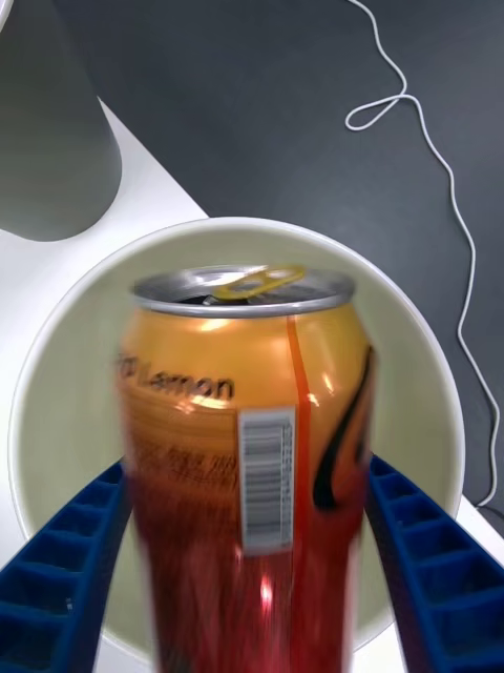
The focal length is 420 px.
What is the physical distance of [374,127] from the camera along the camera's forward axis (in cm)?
52.7

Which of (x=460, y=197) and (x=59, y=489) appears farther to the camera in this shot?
(x=460, y=197)

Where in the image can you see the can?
(247, 463)

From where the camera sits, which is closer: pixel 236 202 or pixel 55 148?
pixel 55 148

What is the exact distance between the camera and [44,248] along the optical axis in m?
0.452

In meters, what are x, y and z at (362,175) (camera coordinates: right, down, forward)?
(0.145, -0.208, 0.519)

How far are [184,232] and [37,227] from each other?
0.926 ft

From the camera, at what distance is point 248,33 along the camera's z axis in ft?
1.739

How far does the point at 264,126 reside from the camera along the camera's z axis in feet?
1.690

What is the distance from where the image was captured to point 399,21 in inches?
21.55

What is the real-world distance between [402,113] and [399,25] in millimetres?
124

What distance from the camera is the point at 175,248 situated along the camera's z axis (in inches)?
8.38

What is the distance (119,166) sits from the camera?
44.1 centimetres

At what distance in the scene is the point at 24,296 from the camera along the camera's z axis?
44.7cm

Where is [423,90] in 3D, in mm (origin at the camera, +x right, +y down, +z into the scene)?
(231, -327, 535)

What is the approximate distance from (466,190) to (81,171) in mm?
458

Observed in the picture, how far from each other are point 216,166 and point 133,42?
199 mm

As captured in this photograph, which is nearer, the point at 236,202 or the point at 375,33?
the point at 236,202
